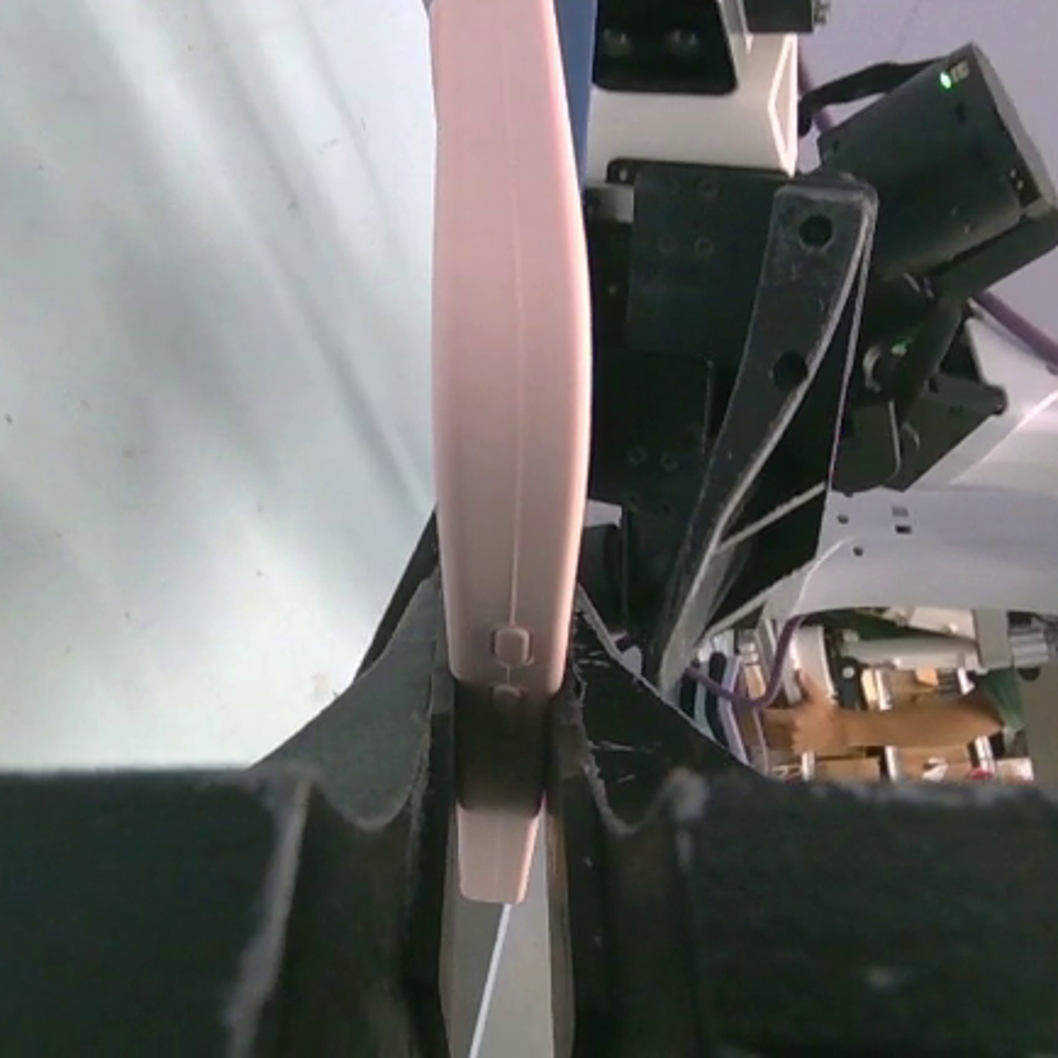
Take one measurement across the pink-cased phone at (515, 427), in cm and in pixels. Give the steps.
Real size ≈ 1.2 cm
Opposite edges: (434, 428), (588, 427)
Size in the image = √((588 − 434)² + (428 − 427)²) = 154 px
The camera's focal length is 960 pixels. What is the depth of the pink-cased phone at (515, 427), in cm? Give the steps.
Depth = focal length × real size / size in the image = 960 × 1.2 / 154 = 7.5 cm
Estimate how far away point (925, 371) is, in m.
0.34
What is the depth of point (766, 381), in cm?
23.0
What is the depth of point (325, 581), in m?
0.38
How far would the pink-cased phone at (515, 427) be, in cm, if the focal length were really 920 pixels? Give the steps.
Depth = focal length × real size / size in the image = 920 × 1.2 / 154 = 7.2 cm
